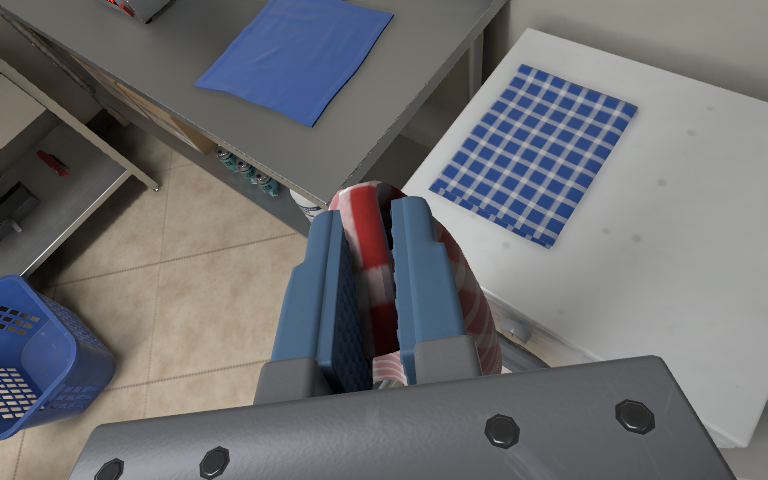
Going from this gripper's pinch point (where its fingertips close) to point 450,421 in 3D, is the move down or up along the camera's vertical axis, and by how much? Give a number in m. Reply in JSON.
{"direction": "down", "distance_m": 0.023}

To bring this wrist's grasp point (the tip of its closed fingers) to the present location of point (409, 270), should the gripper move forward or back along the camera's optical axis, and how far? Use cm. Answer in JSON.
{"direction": "back", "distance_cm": 3.7}

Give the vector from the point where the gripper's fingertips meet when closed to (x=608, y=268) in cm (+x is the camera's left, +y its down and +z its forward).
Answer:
(-34.7, 4.1, 50.3)

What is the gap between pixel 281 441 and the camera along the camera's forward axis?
0.207 ft

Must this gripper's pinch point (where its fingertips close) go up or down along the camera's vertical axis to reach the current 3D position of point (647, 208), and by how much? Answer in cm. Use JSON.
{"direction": "up", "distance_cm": 5.4}

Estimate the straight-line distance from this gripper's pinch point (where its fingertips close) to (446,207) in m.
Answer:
0.610

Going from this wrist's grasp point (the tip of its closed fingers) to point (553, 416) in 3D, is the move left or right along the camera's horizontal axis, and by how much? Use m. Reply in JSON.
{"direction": "right", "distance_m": 0.025}

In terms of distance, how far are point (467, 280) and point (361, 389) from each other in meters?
0.095

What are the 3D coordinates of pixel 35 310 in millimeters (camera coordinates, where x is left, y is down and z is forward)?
(1467, 297, 1734)

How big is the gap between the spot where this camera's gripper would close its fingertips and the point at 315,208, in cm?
123.3

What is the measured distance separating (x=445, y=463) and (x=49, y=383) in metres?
2.177

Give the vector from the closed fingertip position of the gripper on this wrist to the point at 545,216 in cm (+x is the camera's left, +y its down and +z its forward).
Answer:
(-26.9, -4.2, 55.2)

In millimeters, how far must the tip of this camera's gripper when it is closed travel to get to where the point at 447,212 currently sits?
605

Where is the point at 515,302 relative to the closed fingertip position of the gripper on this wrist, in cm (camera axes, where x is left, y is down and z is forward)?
(-20.5, 9.4, 50.7)

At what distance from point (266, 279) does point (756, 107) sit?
60.77 inches

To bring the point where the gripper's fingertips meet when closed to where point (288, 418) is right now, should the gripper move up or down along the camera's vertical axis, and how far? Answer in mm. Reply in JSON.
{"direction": "down", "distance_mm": 25}

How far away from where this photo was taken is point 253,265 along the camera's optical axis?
5.680 ft

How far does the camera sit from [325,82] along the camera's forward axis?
32.79 inches

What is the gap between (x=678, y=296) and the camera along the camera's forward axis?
601 millimetres

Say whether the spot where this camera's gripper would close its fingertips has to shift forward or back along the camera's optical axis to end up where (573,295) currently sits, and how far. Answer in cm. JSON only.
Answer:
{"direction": "forward", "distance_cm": 49.6}
